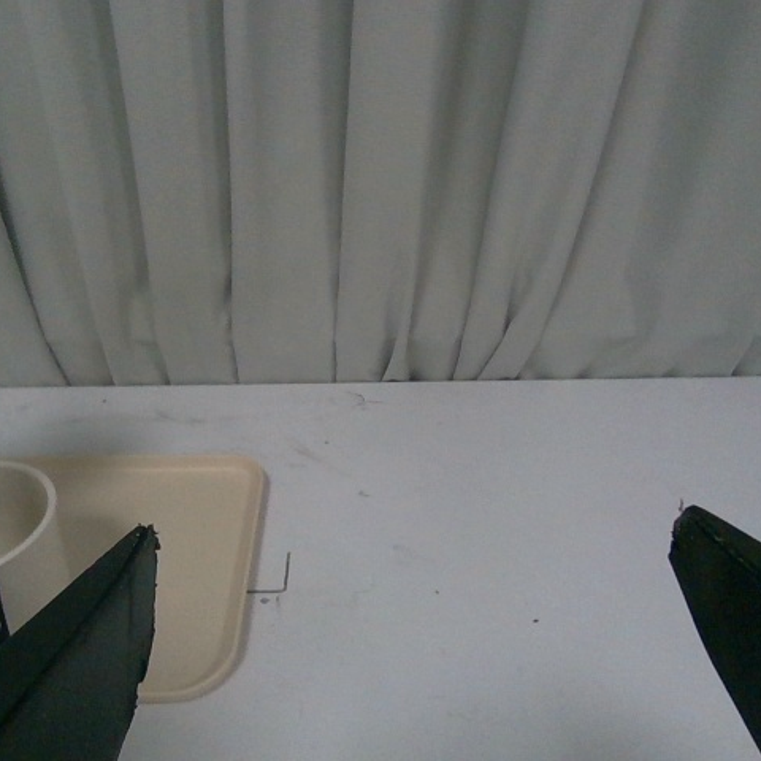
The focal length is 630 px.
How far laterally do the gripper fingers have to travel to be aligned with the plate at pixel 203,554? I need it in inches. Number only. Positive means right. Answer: -4
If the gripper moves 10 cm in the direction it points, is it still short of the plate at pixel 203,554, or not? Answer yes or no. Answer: yes
